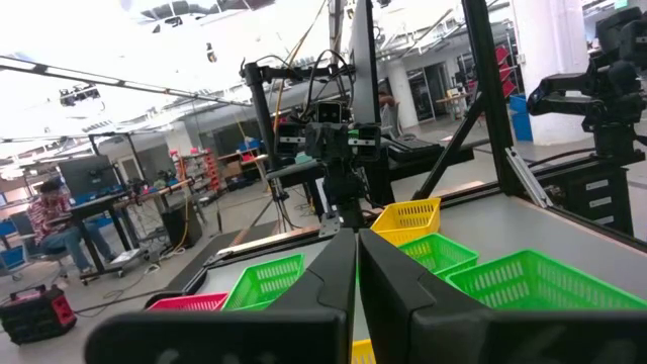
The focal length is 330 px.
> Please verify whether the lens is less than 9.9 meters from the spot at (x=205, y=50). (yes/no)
Yes.
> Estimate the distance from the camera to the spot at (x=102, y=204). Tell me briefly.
Looks like 3.52 meters.
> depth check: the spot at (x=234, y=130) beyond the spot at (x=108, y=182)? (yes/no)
Yes.
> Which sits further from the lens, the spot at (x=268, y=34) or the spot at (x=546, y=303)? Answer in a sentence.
The spot at (x=268, y=34) is further.
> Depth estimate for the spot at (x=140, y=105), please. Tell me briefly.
Approximately 4.28 meters.
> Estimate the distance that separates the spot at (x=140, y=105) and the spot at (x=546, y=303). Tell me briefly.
Approximately 4.91 meters.
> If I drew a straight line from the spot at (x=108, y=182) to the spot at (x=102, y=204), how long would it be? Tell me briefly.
Around 0.37 meters.
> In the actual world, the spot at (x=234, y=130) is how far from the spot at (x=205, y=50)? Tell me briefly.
Just about 1.10 meters.
